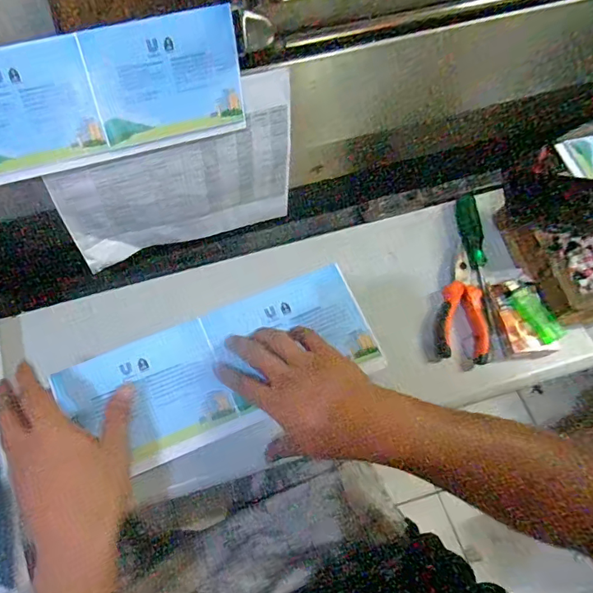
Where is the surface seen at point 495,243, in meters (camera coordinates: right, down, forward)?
(0.240, -0.062, 0.600)

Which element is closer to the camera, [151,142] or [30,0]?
[151,142]

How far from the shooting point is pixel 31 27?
3.074 ft

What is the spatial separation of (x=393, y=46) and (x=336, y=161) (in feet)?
0.596

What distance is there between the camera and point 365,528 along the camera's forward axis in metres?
0.481

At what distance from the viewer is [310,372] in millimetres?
403

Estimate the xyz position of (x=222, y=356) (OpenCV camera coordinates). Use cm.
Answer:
(-7.5, 6.0, 43.4)

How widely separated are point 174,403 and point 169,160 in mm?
295

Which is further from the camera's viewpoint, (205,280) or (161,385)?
(205,280)

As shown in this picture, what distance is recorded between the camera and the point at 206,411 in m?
0.421

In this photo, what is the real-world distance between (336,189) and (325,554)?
55.5cm

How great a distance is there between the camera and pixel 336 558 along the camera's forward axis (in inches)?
17.88

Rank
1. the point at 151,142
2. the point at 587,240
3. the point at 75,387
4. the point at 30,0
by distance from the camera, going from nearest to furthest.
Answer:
the point at 75,387
the point at 151,142
the point at 587,240
the point at 30,0

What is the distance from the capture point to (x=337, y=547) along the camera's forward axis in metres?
0.461

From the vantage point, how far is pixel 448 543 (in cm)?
103.5

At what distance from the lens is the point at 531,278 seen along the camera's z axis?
0.566 m

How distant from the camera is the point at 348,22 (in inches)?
38.71

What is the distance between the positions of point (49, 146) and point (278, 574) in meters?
0.510

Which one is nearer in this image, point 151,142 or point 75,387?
point 75,387

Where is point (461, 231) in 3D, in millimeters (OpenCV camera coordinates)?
(196, -77, 592)

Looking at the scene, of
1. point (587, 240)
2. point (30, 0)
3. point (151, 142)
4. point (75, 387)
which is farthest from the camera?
point (30, 0)

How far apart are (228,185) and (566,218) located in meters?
0.408

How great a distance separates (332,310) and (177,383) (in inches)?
6.77
